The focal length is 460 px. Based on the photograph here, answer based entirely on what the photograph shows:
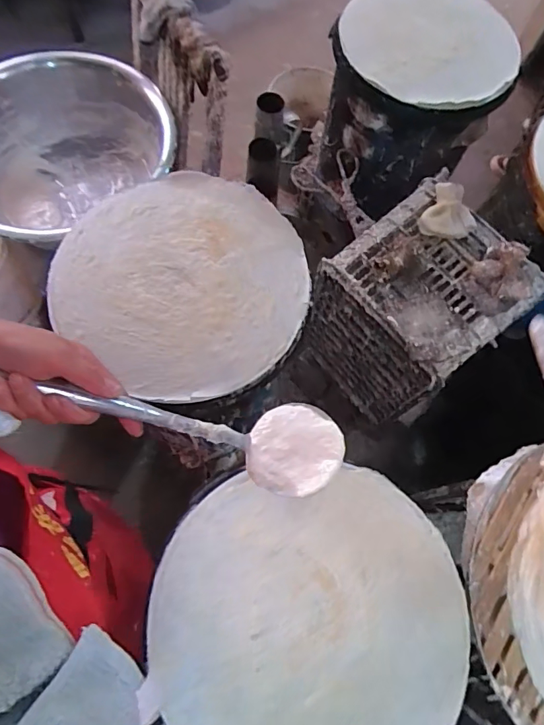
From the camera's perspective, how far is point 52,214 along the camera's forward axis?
1164 millimetres

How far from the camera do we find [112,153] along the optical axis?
1.258 m

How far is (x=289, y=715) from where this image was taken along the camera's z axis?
0.532m

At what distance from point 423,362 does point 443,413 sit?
82.7cm

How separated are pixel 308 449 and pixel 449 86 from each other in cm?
91.6

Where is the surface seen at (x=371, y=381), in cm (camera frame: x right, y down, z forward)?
(23.5, 4.4, 109.7)

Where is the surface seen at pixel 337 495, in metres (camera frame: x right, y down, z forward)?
(0.086, 0.175, 0.610)

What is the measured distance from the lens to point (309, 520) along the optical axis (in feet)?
1.965

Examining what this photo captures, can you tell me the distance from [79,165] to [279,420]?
1.060 metres

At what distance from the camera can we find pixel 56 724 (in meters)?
0.223

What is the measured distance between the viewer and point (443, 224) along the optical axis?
885 mm

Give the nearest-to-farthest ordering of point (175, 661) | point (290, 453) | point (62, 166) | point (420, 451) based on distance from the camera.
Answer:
point (290, 453), point (175, 661), point (62, 166), point (420, 451)

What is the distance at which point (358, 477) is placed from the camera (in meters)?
0.629

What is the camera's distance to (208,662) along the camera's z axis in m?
0.543

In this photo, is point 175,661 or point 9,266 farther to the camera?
point 9,266

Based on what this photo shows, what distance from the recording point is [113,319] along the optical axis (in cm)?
67.8

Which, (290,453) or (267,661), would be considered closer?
(290,453)

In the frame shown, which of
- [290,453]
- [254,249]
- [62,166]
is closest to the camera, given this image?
[290,453]

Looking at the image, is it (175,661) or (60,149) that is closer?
(175,661)

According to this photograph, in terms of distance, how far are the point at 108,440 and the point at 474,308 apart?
1.111m

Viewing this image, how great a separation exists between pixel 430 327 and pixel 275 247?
0.309 meters

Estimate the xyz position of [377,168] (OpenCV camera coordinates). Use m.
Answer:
(0.257, -0.474, 1.131)

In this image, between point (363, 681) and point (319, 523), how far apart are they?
0.181m
